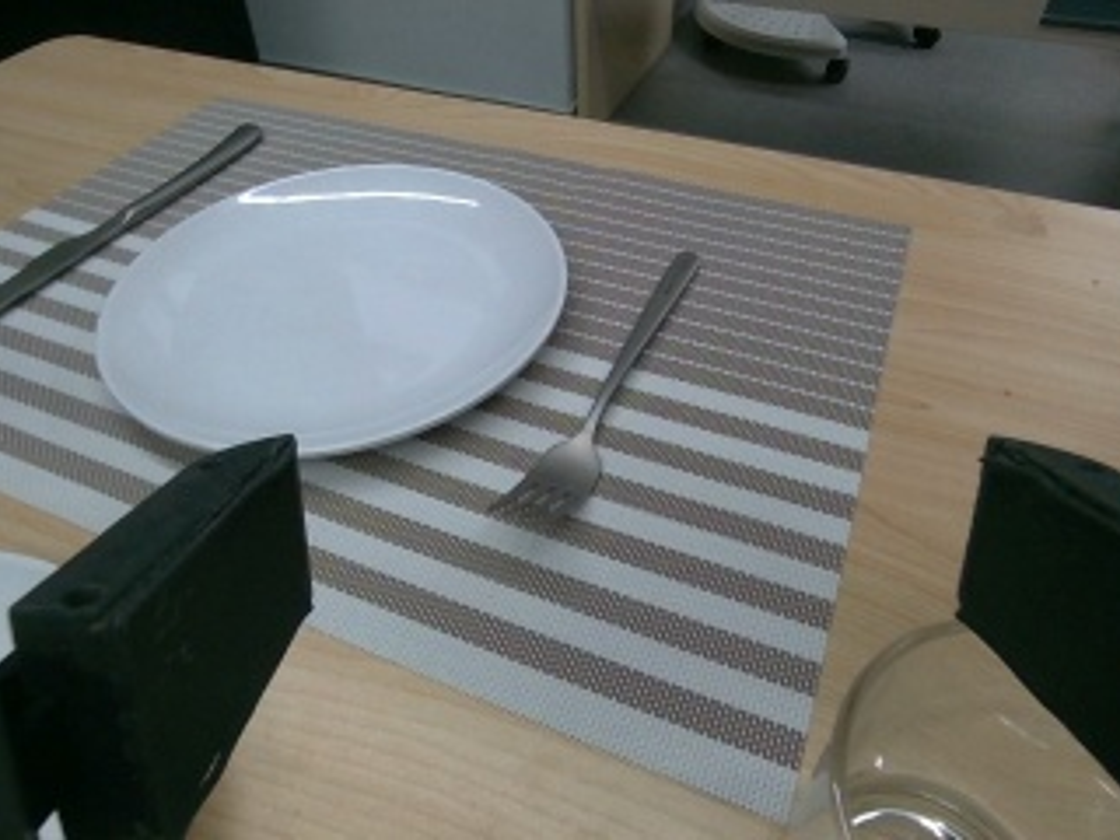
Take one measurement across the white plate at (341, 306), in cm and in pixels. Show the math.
Actual size ~ 19.7 cm
Edge pixels: (98, 363), (563, 260)
Size in pixels = sqrt((563 - 98)**2 + (363 - 260)**2) = 476 px
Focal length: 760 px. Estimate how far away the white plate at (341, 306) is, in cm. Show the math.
Depth = focal length * actual size / size in pixels = 760 * 19.7 / 476 = 31.5 cm
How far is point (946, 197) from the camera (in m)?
0.404
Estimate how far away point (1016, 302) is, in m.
0.342
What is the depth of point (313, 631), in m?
0.240
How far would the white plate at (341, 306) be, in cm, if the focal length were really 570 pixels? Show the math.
Depth = focal length * actual size / size in pixels = 570 * 19.7 / 476 = 23.6 cm
